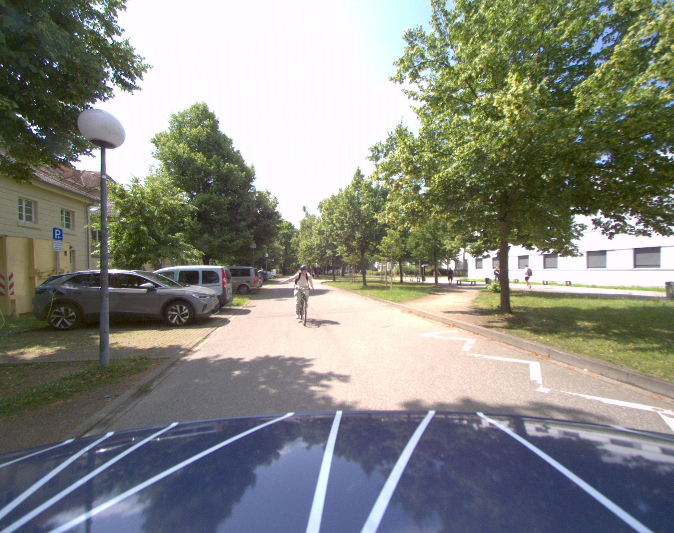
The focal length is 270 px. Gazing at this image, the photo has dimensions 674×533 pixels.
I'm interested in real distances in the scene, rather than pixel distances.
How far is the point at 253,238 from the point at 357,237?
8264 mm

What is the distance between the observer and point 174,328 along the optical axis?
24.2ft

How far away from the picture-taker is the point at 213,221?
68.5 ft

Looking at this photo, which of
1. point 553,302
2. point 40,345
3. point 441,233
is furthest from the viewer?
point 441,233

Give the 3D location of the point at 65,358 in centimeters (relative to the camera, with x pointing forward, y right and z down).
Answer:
(547, -542, 183)

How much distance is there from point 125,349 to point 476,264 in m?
39.5

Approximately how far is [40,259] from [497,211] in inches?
579

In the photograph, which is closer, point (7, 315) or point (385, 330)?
point (385, 330)

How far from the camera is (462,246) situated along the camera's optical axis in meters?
16.9

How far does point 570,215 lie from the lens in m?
7.68

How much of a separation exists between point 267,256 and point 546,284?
31779 millimetres

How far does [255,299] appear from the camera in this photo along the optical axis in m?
17.1

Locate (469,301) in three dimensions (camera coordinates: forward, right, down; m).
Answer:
(12.94, 6.35, 1.65)

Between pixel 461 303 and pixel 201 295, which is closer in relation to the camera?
pixel 201 295

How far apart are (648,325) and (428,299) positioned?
7.37 meters

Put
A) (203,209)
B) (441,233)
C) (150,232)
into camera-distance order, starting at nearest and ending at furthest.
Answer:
(150,232) → (203,209) → (441,233)

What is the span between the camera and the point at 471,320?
761 cm

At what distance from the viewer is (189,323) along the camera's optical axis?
7.78 metres

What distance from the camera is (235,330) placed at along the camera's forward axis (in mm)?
8161

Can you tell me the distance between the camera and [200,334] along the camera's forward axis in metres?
7.58

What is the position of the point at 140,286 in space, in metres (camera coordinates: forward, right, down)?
(8.82, -6.31, 0.63)

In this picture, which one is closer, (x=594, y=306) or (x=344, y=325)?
(x=344, y=325)

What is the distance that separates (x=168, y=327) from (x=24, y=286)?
225 inches
